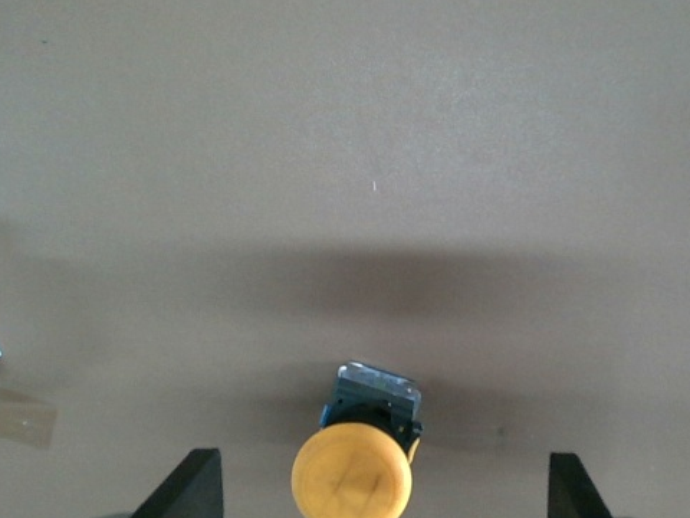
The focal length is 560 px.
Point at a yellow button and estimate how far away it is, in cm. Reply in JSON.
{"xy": [352, 471], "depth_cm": 17.7}
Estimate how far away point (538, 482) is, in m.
0.260
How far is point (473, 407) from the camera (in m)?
0.256
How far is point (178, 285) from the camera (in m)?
0.248
